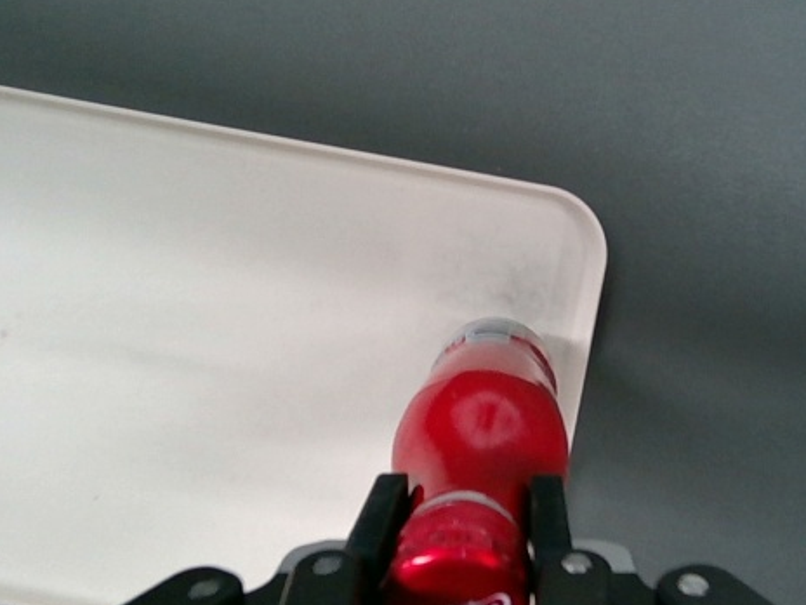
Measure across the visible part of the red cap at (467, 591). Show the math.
Real size ~ 2.4 cm
Edge pixels: (386, 591), (527, 591)
Size in pixels = 527 - 386 = 141 px
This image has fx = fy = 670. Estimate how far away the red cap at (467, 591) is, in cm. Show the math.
Depth = focal length * real size / size in pixels = 670 * 2.4 / 141 = 11.4 cm
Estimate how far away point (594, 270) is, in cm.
34.5
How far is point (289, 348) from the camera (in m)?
0.35
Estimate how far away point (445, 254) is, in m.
0.35
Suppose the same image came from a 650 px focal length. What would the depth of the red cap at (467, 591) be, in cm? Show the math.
Depth = focal length * real size / size in pixels = 650 * 2.4 / 141 = 11.1 cm
